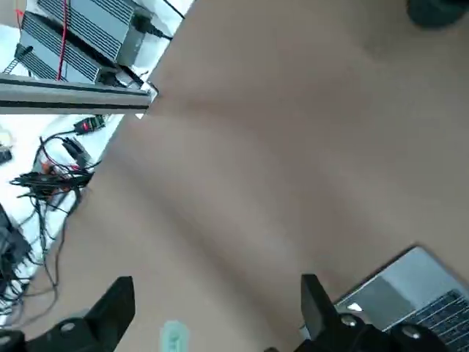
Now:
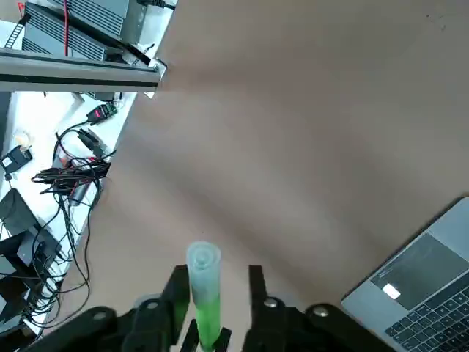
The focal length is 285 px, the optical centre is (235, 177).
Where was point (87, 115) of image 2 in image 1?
[74, 125]
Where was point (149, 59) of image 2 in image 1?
[142, 82]
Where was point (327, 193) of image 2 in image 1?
[297, 229]
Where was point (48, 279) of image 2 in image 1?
[14, 281]
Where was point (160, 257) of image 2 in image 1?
[132, 270]
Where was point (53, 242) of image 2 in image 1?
[23, 244]
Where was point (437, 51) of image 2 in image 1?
[401, 117]
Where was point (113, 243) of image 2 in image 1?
[86, 251]
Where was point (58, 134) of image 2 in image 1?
[43, 139]
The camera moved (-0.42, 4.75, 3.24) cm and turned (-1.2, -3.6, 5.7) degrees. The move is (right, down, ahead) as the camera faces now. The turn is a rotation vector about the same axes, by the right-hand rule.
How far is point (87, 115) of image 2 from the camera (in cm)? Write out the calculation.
Same point in image 1: (74, 125)
Lens distortion: small
Corrected for the turn = (74, 125) rotated by (1.2, 3.6, -5.7) degrees = (92, 136)
Disparity in y = 136 - 115 = 21 px
Pixels from centre = 136 - 177 = -41 px
Depth = (focal length * move down - pixels from centre * move ahead) / disparity = (285 * 4.75 - (-41) * 3.24) / 21 = (1353.75 - (-132.84)) / 21 = 1486.59 / 21 = 70.8 cm
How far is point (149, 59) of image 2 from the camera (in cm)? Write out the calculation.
Same point in image 1: (142, 82)
Lens distortion: small
Corrected for the turn = (142, 82) rotated by (1.2, 3.6, -5.7) degrees = (152, 86)
Disparity in y = 86 - 59 = 27 px
Pixels from centre = 86 - 177 = -91 px
Depth = (focal length * move down - pixels from centre * move ahead) / disparity = (285 * 4.75 - (-91) * 3.24) / 27 = (1353.75 - (-294.84)) / 27 = 1648.59 / 27 = 61.1 cm
